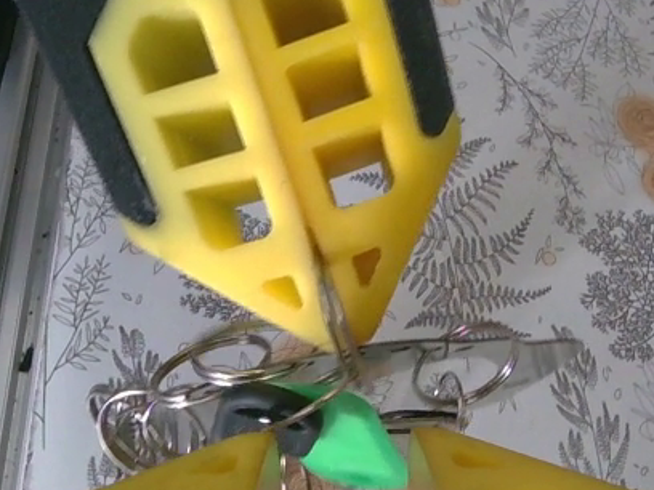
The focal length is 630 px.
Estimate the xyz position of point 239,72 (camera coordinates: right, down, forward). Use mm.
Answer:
(-12, -23, 83)

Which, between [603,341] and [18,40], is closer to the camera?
[603,341]

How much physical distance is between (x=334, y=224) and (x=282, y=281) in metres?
0.01

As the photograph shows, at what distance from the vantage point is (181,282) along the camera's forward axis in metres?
0.29

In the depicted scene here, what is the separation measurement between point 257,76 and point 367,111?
1.6 centimetres

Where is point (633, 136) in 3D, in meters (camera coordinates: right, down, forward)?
(0.178, -0.063, 0.355)

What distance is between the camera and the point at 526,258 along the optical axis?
316 millimetres

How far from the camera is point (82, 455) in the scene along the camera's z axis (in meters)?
0.26

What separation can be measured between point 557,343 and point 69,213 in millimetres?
239

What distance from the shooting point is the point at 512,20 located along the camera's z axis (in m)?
0.38

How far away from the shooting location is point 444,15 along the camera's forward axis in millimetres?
374

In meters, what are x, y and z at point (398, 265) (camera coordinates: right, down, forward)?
(0.011, 0.003, 0.096)

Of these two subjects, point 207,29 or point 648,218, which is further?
point 648,218

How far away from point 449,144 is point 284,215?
26mm

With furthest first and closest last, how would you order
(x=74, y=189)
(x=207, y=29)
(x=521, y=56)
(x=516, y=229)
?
(x=521, y=56)
(x=516, y=229)
(x=74, y=189)
(x=207, y=29)

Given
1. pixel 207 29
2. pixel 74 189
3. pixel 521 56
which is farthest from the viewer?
pixel 521 56

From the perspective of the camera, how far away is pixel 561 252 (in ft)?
1.05

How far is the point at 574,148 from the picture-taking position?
1.138 ft

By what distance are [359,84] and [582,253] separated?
10.39 inches

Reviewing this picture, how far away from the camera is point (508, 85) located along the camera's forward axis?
359mm

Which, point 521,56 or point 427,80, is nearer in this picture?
point 427,80

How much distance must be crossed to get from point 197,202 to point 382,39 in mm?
35

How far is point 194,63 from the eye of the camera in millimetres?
93
